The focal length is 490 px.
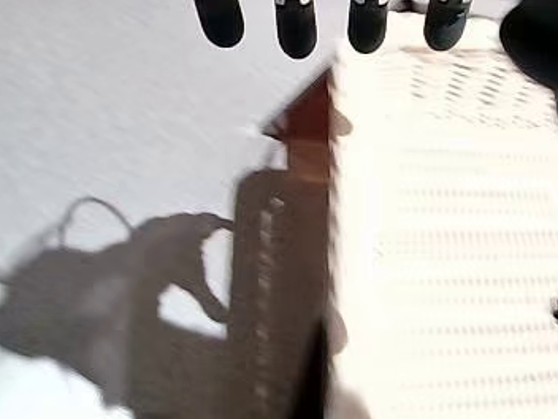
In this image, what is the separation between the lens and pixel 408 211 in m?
0.346

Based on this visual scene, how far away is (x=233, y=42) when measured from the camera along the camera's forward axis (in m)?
0.161

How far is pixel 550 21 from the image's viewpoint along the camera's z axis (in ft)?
0.191

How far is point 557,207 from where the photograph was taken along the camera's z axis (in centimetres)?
37.5

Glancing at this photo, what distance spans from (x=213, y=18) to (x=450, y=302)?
0.858ft

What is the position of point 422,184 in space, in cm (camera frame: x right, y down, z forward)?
(10.4, -1.8, 35.4)

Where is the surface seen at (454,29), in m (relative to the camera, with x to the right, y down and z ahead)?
(0.058, -0.059, 0.158)

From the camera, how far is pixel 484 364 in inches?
12.83

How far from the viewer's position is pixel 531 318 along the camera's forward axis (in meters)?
0.344

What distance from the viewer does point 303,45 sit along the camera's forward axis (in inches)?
6.47

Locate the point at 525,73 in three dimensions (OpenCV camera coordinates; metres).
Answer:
(0.035, -0.019, 0.067)

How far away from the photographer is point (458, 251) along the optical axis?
1.140 ft

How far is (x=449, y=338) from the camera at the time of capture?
0.326 m
